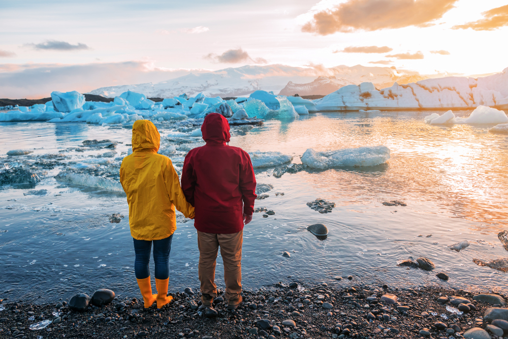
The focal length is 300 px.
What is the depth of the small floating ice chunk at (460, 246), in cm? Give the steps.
Opposite edges: (451, 249), (468, 242)
Actual span ≈ 20.3 cm
Apparent span = √((468 - 451)² + (249 - 242)²) = 18 px
Distance from the camera = focal length × actual span / apparent span = 300 × 20.3 / 18 = 338.3 cm
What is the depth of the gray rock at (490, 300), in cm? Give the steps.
Opposite edges: (472, 297), (507, 303)
Actual span ≈ 27.5 cm
Apparent span = √((507 - 472)² + (303 - 297)²) = 36 px
Distance from the camera = focal length × actual span / apparent span = 300 × 27.5 / 36 = 229.2 cm
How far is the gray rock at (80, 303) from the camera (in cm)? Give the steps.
Opposite edges: (68, 302), (90, 302)
Actual span ≈ 16.9 cm
Apparent span = 90 - 68 = 22 px
Distance from the camera = focal length × actual span / apparent span = 300 × 16.9 / 22 = 230.5 cm
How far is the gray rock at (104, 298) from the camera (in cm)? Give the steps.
Opposite edges: (91, 300), (114, 293)
Actual span ≈ 19.5 cm
Apparent span = √((114 - 91)² + (300 - 293)²) = 24 px
Distance from the camera = focal length × actual span / apparent span = 300 × 19.5 / 24 = 243.8 cm
